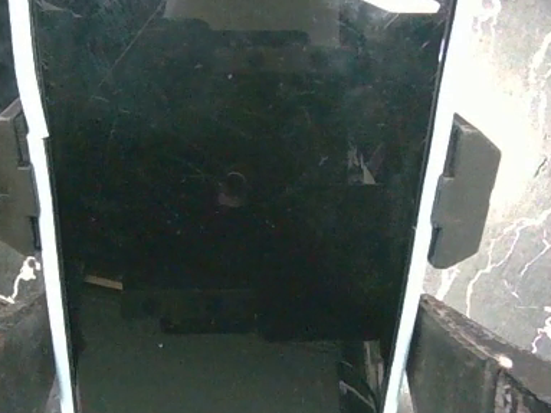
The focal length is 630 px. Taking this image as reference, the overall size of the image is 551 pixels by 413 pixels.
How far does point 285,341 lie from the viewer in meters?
0.13

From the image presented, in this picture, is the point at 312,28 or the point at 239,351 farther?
the point at 239,351

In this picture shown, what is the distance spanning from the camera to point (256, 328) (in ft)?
0.41

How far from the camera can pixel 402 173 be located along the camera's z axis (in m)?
0.11

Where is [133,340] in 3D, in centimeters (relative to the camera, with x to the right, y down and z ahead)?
(-3.0, 2.8, 12.7)

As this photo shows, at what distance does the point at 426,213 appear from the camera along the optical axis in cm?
11.6

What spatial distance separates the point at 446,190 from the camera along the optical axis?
115mm

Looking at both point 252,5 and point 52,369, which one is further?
point 52,369

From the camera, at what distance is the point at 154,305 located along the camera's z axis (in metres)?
0.12

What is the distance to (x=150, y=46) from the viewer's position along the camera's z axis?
0.337 feet

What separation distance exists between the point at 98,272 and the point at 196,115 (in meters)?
0.04

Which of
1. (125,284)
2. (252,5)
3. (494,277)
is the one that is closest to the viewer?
(252,5)

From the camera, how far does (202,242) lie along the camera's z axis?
11.8cm

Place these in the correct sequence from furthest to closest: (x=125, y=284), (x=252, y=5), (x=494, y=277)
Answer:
1. (x=494, y=277)
2. (x=125, y=284)
3. (x=252, y=5)

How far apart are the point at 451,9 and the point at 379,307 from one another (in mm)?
57

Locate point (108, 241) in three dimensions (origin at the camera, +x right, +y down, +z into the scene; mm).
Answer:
(-32, 7, 117)

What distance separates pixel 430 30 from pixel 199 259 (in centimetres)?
5.8

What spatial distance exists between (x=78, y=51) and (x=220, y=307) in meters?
0.06

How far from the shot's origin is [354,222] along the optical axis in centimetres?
11.7

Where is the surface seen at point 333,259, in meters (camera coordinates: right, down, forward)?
(0.011, 0.010, 0.120)

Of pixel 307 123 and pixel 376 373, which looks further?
pixel 376 373

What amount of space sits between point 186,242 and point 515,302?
1.161ft
